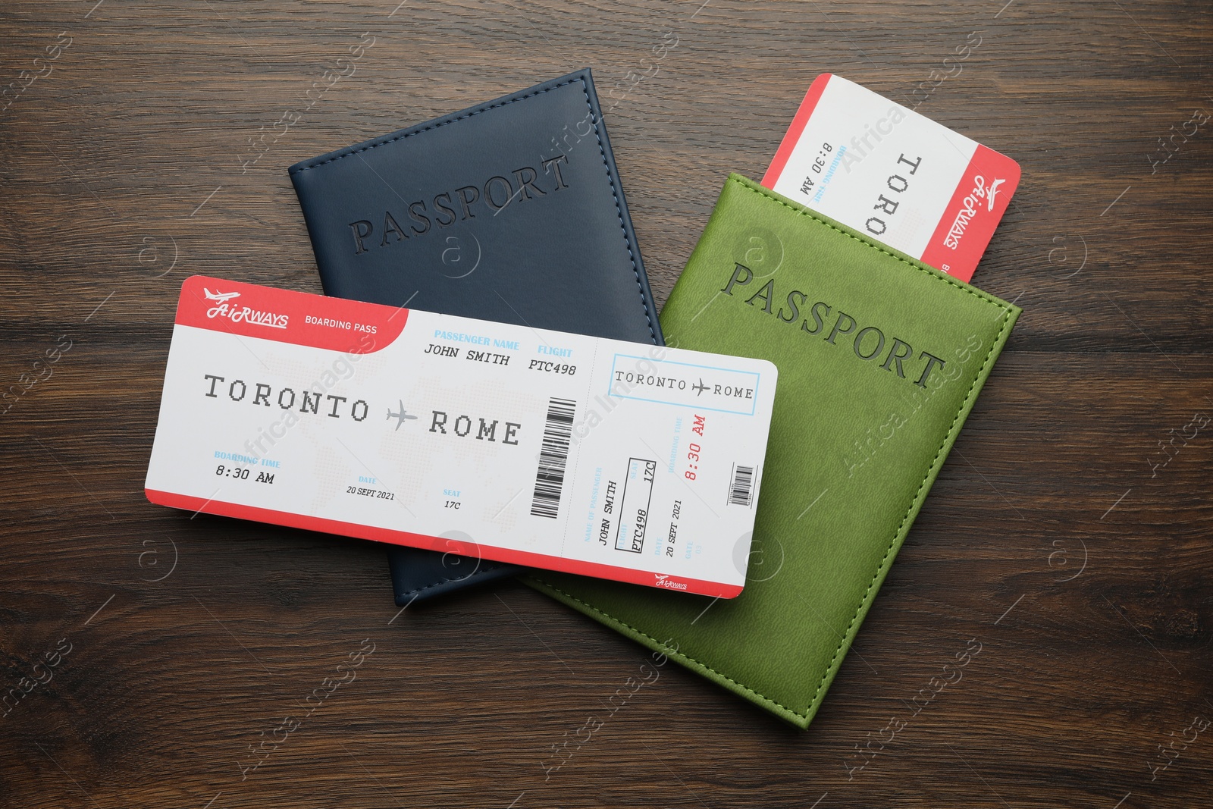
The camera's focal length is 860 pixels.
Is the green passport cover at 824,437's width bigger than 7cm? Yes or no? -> Yes
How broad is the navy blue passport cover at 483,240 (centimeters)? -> I'd say 10.7cm.
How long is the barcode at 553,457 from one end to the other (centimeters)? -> Estimated 3.4cm.
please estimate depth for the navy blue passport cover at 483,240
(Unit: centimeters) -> The camera is 26.3cm from the navy blue passport cover at 483,240.
